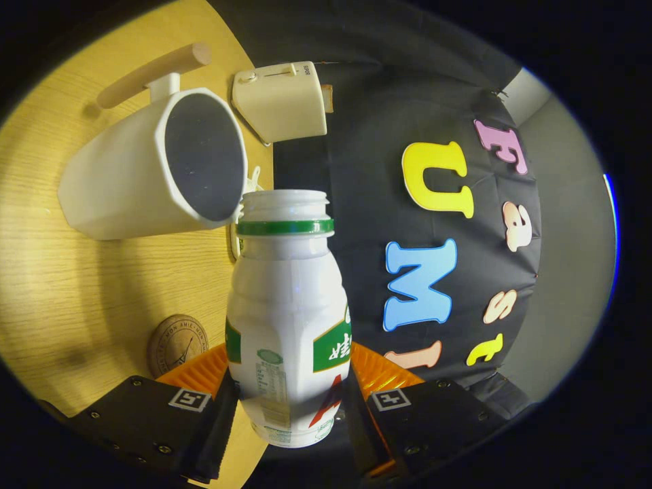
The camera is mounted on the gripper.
point (203,331) camera depth: 21.5 cm
point-to-point distance point (164,358)–point (318,257): 18.5 cm
distance camera to point (310,218): 8.3 cm
estimated 3D distance, point (360,381) to point (310,218): 8.8 cm
